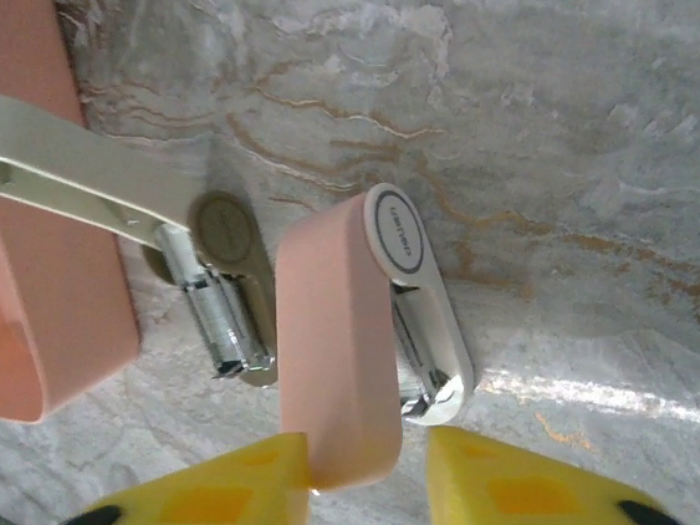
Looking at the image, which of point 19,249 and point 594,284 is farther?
point 19,249

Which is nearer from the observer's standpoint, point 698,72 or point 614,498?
point 614,498

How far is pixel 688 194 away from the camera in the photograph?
0.10m

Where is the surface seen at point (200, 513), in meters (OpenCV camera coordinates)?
(-0.022, 0.037, 0.071)

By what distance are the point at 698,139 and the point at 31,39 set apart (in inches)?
8.19

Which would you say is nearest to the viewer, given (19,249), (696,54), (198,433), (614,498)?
(614,498)

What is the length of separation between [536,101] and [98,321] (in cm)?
17.3

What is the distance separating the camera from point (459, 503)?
65 mm

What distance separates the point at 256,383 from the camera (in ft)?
0.55

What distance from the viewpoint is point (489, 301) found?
4.90 inches

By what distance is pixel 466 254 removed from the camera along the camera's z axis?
0.12 metres

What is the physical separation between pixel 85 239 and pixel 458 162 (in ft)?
0.48

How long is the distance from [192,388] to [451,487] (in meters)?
0.15

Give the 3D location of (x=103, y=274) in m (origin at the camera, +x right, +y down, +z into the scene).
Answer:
(-0.098, 0.005, 0.194)

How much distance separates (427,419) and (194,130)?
0.390 feet

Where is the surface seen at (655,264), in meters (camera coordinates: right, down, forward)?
(0.066, 0.000, 0.103)

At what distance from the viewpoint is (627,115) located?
0.10 metres

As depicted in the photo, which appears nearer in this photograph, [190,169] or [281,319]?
[281,319]

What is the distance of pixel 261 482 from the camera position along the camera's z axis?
0.07 m

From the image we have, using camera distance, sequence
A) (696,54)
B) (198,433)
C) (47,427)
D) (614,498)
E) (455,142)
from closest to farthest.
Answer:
(614,498)
(696,54)
(455,142)
(198,433)
(47,427)

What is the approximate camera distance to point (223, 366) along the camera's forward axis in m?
0.16

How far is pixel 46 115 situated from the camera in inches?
4.29

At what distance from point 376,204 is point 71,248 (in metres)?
0.13
